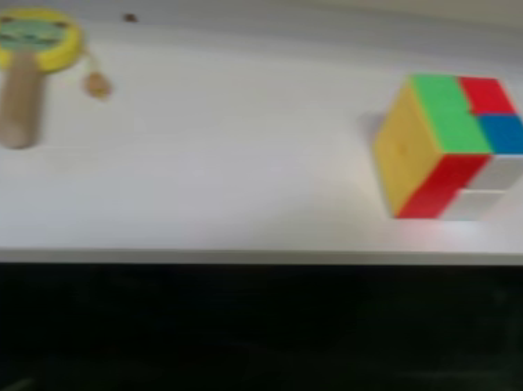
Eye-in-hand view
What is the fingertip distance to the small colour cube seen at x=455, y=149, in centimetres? 15.8cm
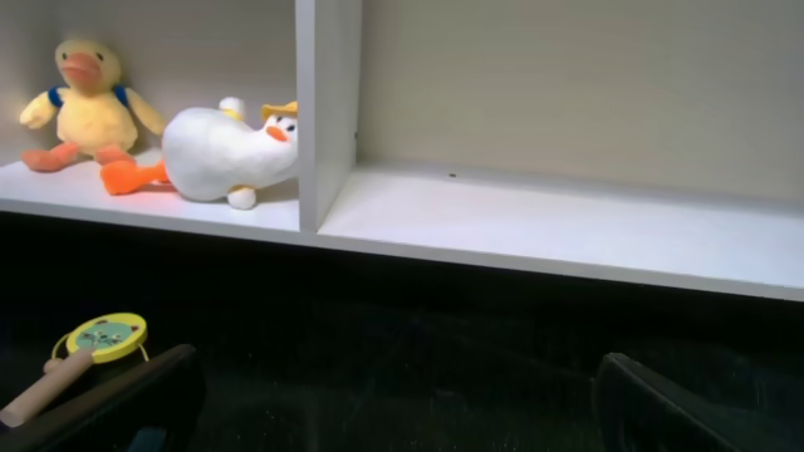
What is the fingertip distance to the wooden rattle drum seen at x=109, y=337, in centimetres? 29.6cm
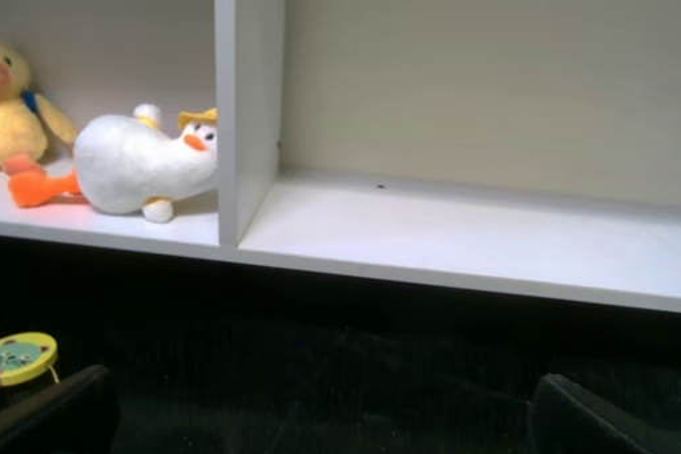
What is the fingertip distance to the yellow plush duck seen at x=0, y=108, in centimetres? 43.2cm
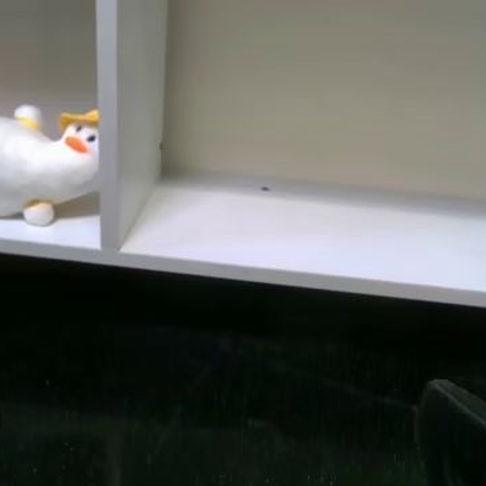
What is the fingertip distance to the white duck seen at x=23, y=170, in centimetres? 26.2cm
